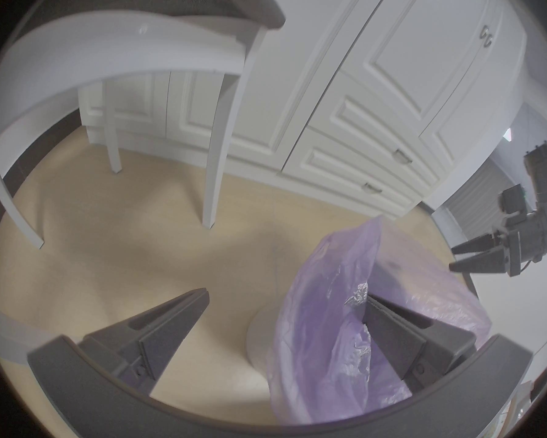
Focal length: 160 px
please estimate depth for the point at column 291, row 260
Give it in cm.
Around 44.1 cm.
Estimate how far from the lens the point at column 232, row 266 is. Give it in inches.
It's roughly 14.4 in from the lens.
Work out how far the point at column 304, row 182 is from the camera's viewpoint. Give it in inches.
It's about 23.4 in away.
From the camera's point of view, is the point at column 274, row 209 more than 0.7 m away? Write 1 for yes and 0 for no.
0
